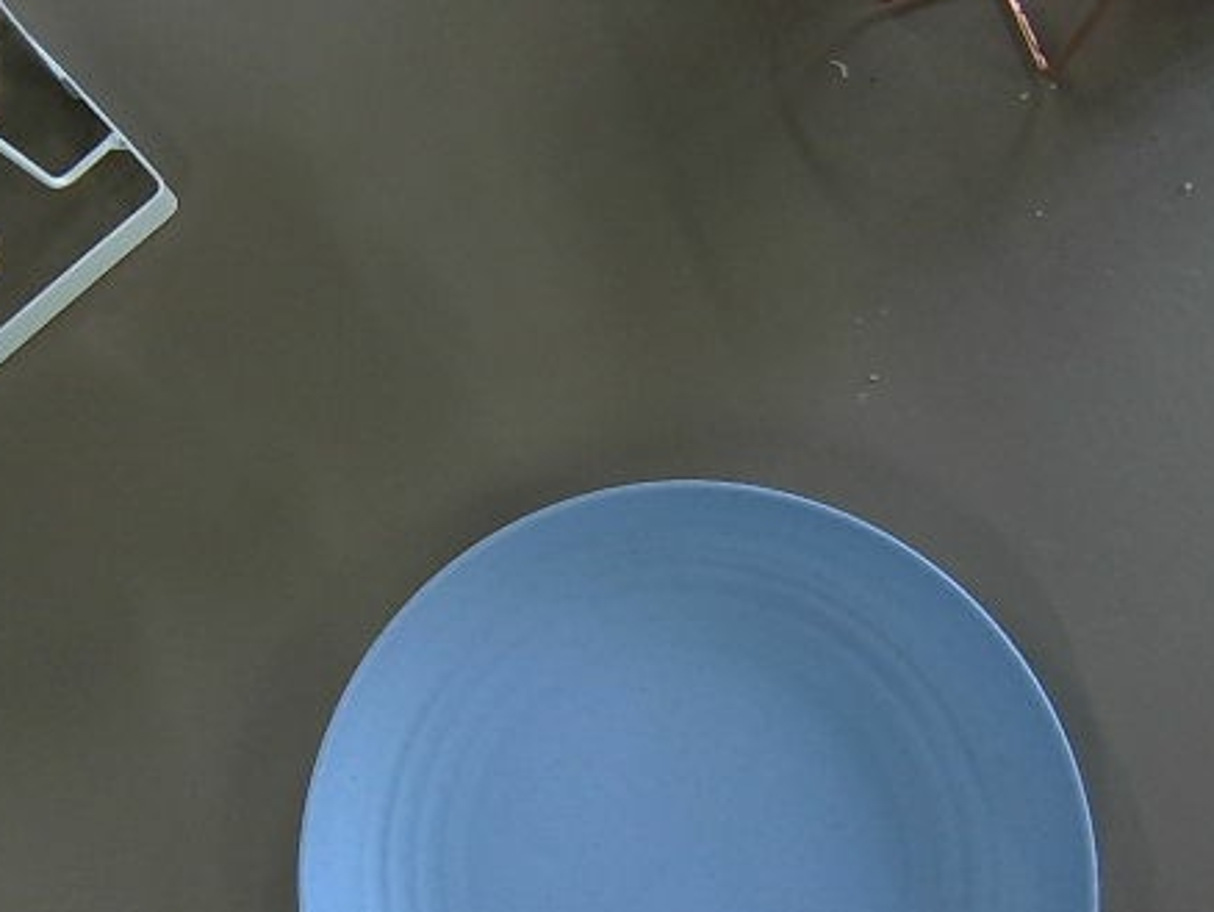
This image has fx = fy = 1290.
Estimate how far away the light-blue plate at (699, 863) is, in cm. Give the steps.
Physical span ≈ 22.7 cm
Edge pixels: (303, 839), (1090, 839)
Span in the image = 1090 - 303 = 787 px
Distance from the camera = focal length · physical span / span in the image = 1290 · 22.7 / 787 = 37.2 cm
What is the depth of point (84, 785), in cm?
40.4
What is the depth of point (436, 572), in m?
0.411
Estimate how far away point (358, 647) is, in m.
0.408
